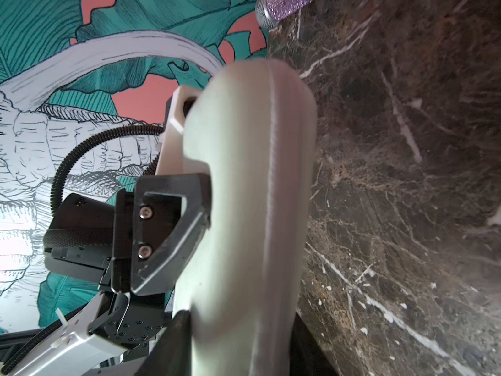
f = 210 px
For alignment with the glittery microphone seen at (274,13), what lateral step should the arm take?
Right: 0.053 meters.

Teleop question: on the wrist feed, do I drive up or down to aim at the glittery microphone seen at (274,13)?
Up.

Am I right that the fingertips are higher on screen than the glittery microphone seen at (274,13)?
No.

